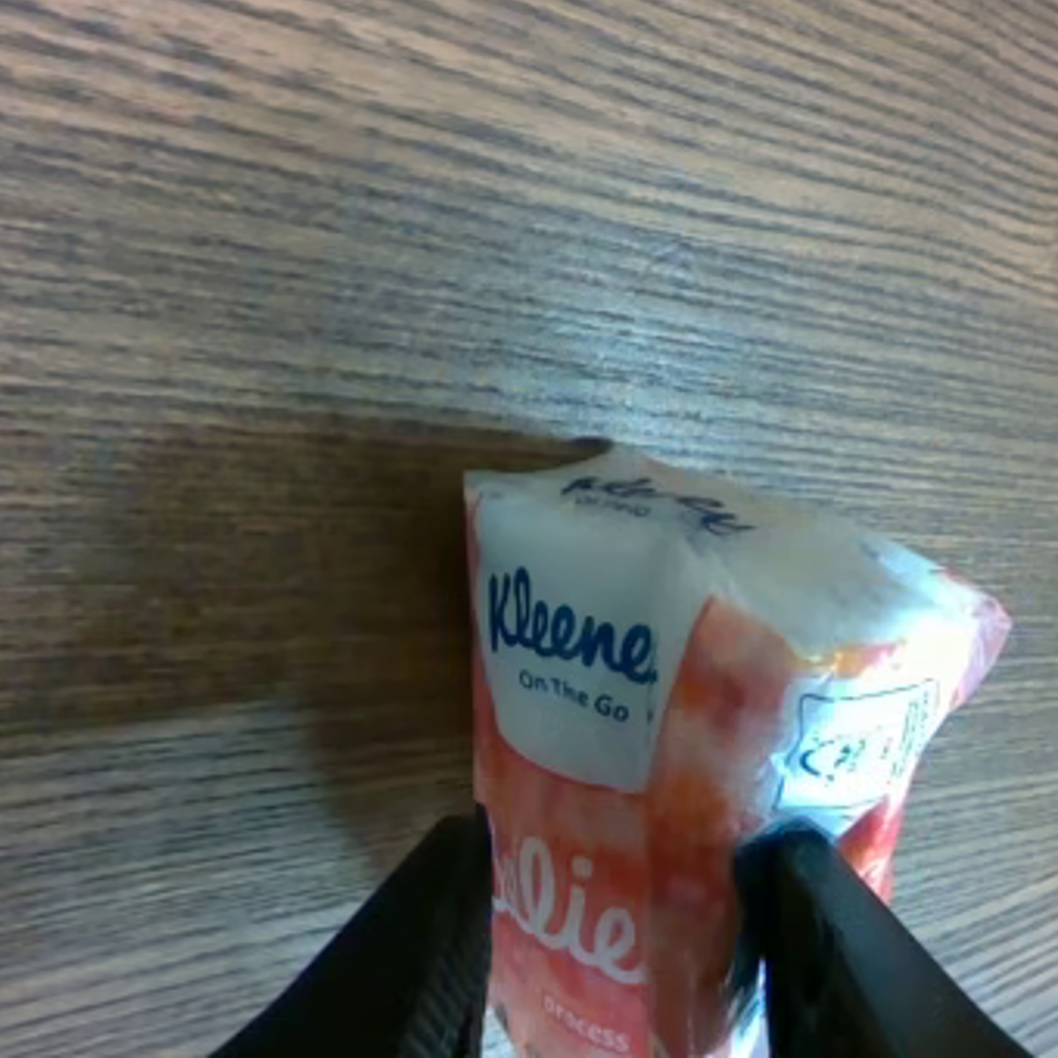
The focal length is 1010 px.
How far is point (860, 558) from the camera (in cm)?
9.2
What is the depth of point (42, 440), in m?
0.090
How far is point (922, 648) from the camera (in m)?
0.085
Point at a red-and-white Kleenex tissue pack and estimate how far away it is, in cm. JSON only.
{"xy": [735, 651], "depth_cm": 8.1}
